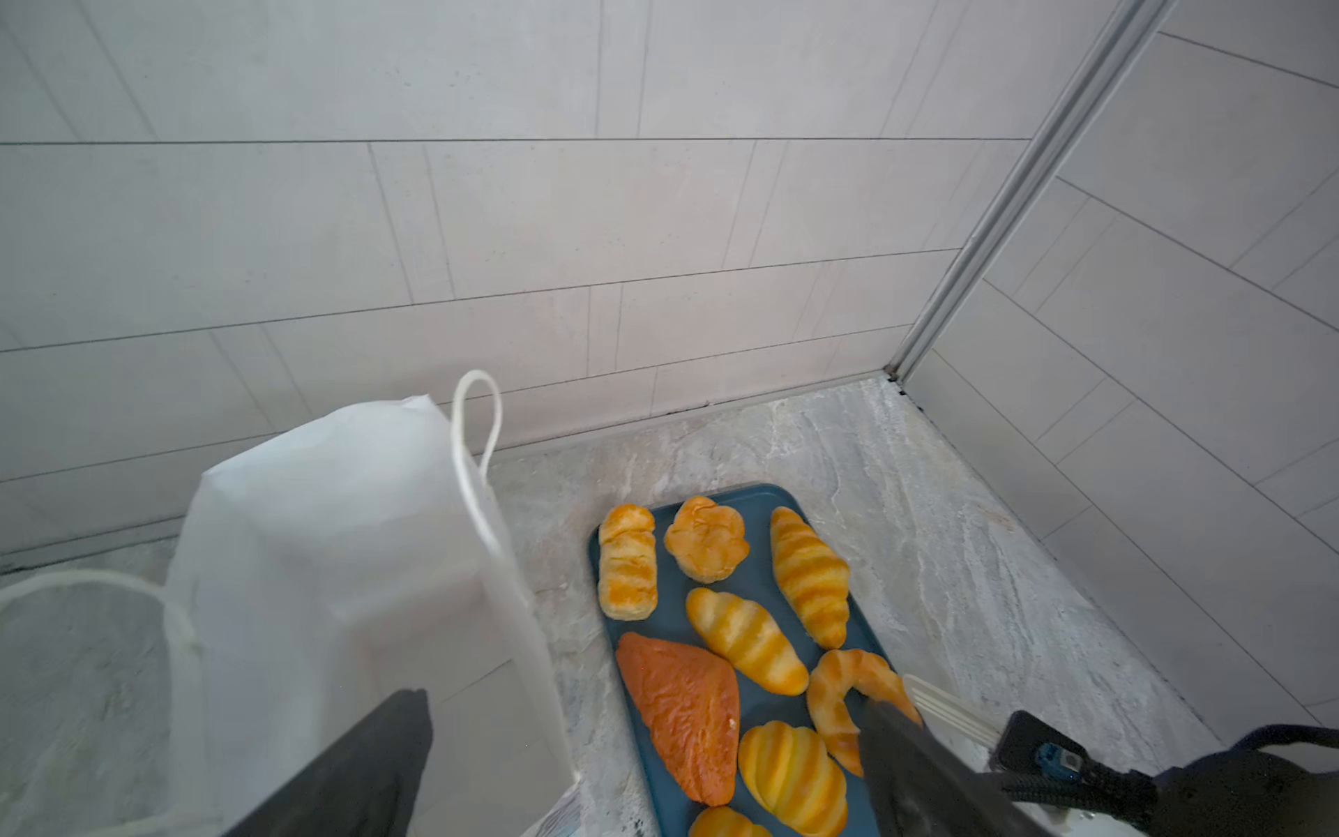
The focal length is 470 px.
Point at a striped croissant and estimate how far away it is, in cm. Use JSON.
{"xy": [811, 573], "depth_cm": 48.7}
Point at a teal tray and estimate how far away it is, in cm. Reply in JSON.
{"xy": [750, 582], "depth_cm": 52.1}
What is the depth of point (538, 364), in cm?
54.7
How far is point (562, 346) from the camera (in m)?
0.543
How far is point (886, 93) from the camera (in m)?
0.455
